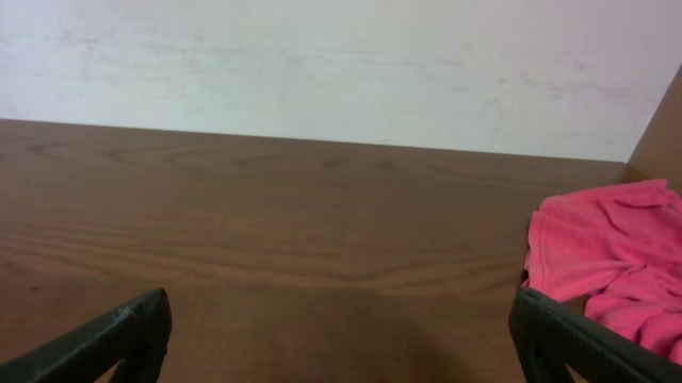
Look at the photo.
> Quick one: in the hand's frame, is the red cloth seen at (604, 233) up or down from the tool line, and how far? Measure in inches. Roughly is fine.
5 inches down
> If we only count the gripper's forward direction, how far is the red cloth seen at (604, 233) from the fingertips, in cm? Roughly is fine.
26 centimetres
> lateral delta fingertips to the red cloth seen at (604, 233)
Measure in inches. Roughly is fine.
12 inches to the right
